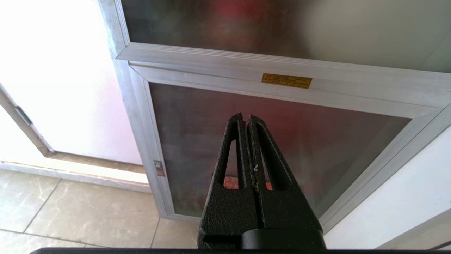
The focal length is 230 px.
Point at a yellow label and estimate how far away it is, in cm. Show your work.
Pixel: (286, 80)
Endpoints: (262, 78), (310, 83)
Span in pixels = √((310 − 262)² + (83 − 78)²) = 48 px
Physical span ≈ 8.8 cm
Depth = focal length × physical span ÷ span in pixels = 230 × 8.8 ÷ 48 = 42.2 cm
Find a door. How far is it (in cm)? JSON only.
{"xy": [316, 28], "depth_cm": 35.5}
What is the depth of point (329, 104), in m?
0.445
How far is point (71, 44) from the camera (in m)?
0.686
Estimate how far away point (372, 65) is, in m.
0.383
